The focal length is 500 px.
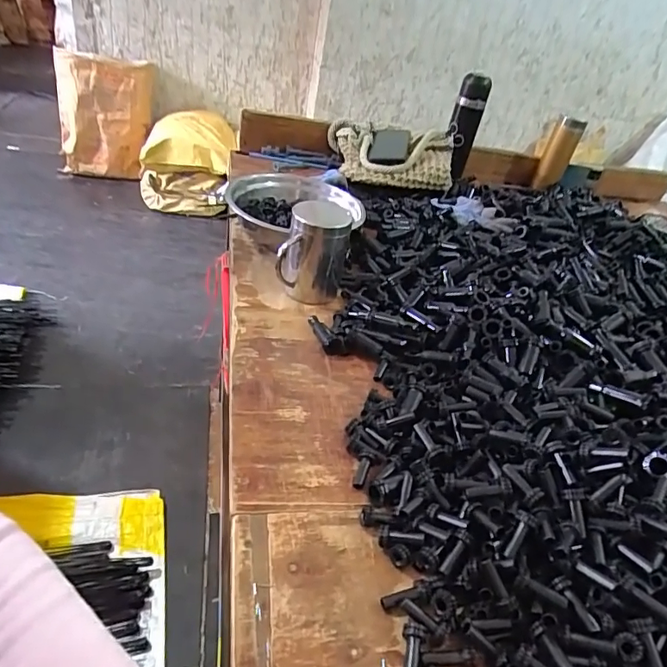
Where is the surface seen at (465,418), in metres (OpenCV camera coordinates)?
(0.129, 0.083, 0.488)

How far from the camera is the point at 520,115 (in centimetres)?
255.7

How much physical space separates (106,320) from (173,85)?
4.808 feet

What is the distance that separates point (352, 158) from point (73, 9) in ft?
6.639

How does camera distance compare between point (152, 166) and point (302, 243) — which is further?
point (152, 166)

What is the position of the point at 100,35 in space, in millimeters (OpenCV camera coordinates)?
(-1076, -1375, 2316)

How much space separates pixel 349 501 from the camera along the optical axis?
454 millimetres

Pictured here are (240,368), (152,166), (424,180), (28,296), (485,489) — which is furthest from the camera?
(152,166)

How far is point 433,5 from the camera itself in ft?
7.074

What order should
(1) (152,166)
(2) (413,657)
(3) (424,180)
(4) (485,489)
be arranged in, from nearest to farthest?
(2) (413,657) < (4) (485,489) < (3) (424,180) < (1) (152,166)

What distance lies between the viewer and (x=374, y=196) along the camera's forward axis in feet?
3.154

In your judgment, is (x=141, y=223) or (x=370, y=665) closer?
(x=370, y=665)

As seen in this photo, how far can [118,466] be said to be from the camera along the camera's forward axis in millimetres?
1260

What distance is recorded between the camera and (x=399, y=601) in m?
0.381

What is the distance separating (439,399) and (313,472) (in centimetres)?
15.5

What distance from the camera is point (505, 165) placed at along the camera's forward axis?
1197mm

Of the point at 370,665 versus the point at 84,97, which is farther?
the point at 84,97

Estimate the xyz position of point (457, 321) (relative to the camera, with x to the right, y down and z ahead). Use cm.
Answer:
(15.1, -1.5, 61.4)

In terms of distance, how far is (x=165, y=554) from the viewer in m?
1.107

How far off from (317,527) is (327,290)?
36.2 cm

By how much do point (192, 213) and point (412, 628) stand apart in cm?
214.6

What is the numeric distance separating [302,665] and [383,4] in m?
2.793

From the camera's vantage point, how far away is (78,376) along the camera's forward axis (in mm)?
1470
